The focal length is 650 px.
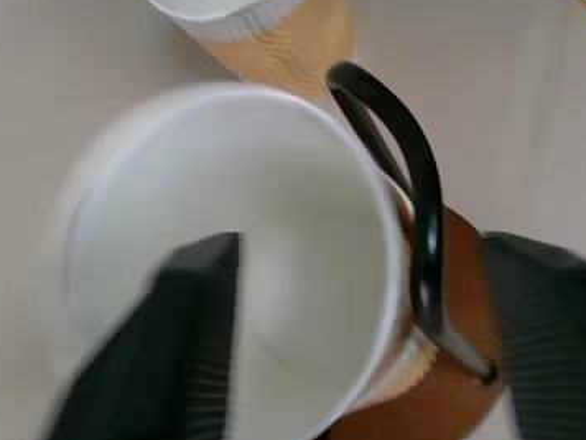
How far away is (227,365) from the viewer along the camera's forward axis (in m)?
0.087

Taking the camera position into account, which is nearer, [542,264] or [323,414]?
[542,264]

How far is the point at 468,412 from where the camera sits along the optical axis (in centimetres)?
22.7

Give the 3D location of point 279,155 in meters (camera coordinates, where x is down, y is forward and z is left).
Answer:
(-0.016, 0.162, 0.003)

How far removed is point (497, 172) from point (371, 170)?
126 mm

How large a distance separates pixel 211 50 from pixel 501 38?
0.123 m

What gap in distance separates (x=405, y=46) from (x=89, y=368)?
246 mm

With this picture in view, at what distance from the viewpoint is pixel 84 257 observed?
0.521 ft

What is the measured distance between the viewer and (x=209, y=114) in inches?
6.07

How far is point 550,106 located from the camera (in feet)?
0.845

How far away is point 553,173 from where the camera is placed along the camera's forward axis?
24.9 centimetres

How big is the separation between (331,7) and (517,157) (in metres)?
0.094

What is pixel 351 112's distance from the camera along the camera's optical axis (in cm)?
15.1

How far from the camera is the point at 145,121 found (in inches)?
6.00

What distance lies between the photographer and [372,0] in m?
0.301

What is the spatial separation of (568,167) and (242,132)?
148mm

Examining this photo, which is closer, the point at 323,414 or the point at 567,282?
the point at 567,282

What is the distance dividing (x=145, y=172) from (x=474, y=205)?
0.472ft

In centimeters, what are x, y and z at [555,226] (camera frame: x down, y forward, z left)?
(0.2, 24.3, -9.9)

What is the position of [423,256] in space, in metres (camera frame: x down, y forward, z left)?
(0.007, 0.127, -0.026)
